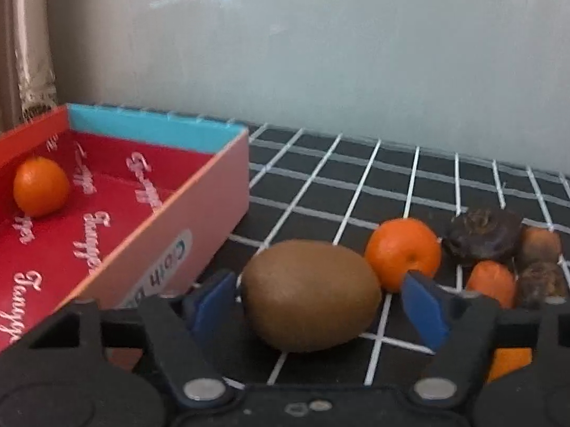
Operator: Suppose the orange fruit located at (42, 186) stays put and the kiwi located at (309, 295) gets nudged toward it. Seen from the camera, does the kiwi slide left or right?
Robot: left
Operator: To drag a selection box from the center of the orange fruit located at (42, 186) to the center of the kiwi in top-origin pixel coordinates, would the y displacement be negative or positive?
Robot: positive
Operator: If the orange fruit located at (42, 186) and the kiwi were packed in a box in reverse order from how the photo shows them, which side would the orange fruit located at (42, 186) be on, right or left?
Robot: right
Operator: A scanner reads this picture one horizontal line at a time, beginning with the bottom line. Which of the orange fruit located at (42, 186) or the kiwi does it reach first?
Robot: the kiwi
